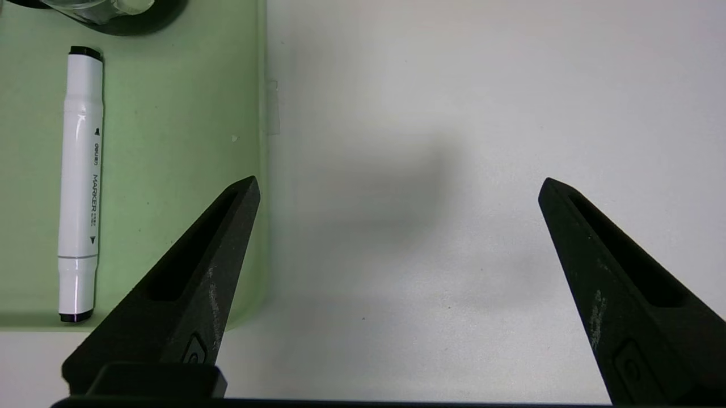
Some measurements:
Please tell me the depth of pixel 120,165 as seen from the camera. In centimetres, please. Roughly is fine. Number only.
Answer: 21
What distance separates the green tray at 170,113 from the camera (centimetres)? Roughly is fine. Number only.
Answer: 21
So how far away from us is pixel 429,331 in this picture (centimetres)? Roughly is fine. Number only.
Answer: 21
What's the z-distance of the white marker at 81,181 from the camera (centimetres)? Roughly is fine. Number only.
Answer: 20
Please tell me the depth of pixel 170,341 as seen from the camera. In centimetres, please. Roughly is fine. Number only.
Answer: 7
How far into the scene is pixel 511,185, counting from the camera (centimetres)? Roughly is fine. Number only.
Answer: 20
